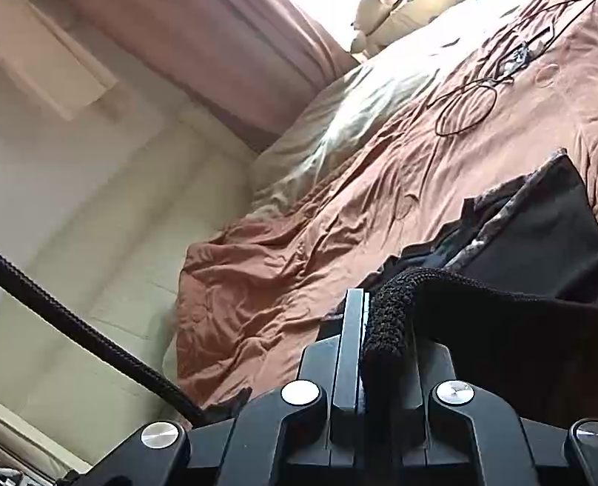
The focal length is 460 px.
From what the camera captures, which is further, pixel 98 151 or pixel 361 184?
pixel 98 151

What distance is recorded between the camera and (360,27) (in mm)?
1839

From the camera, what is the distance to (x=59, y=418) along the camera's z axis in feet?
4.059

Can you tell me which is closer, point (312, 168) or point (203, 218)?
point (312, 168)

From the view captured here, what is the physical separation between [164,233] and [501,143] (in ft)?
4.702

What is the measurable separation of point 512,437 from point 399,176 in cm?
95.9

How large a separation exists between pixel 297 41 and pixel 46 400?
1.696m

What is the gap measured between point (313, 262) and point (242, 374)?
0.331m

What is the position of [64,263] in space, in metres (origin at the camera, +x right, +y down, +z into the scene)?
(-0.881, 0.097, 1.574)

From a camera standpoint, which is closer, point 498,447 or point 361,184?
point 498,447

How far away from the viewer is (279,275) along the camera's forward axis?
48.49 inches

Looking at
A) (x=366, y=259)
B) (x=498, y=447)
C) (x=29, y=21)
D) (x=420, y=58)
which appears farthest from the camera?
(x=29, y=21)

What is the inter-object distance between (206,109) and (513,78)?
71.34 inches

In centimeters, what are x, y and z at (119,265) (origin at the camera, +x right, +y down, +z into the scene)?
(-67.9, 9.7, 165.8)

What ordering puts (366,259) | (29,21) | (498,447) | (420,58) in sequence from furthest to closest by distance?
(29,21)
(420,58)
(366,259)
(498,447)

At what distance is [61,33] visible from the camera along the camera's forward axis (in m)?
1.885

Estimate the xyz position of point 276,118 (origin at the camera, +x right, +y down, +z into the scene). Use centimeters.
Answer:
(-11.7, -59.3, 219.0)

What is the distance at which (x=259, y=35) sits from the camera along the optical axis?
192.0 centimetres

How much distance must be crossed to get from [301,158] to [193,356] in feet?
2.848

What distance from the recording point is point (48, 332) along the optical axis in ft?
4.584

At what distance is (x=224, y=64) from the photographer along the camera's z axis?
2.075 metres

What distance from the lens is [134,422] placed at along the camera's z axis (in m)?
1.309

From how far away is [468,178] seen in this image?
742 mm
